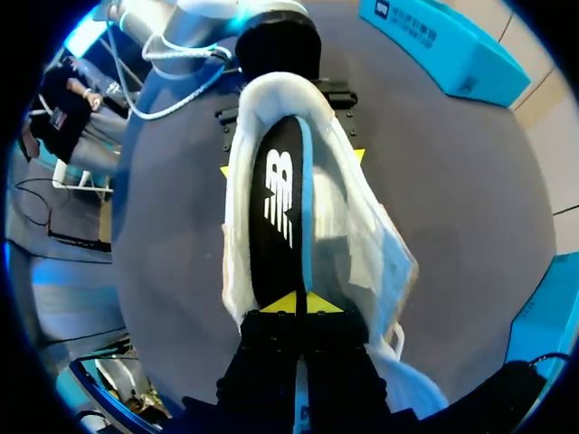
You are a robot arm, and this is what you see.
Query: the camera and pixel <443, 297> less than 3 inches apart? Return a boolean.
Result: false
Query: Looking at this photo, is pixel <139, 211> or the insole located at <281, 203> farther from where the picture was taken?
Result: The more distant is pixel <139, 211>.
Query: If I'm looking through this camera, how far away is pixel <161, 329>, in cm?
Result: Depth: 17.9 centimetres.
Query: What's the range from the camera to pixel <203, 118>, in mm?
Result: The camera is 225 millimetres from pixel <203, 118>.
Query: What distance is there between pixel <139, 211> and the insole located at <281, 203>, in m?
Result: My estimate is 0.258 metres.
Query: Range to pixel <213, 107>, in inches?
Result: 8.9 inches, roughly.
